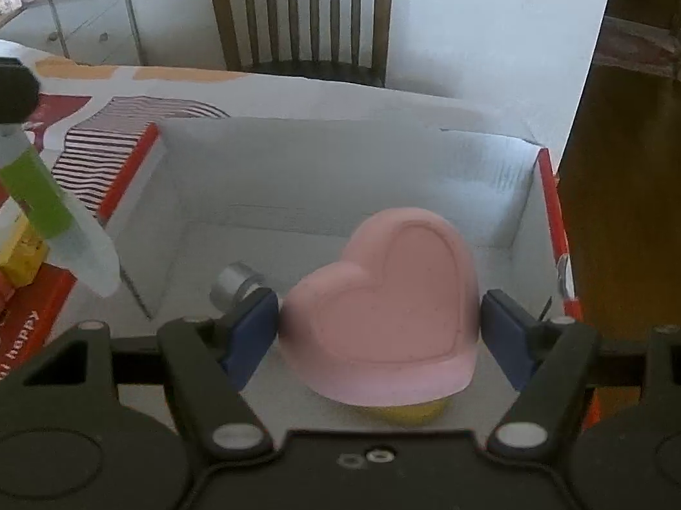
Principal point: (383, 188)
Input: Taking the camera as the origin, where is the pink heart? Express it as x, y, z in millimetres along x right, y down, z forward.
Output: (1, 38, 128)
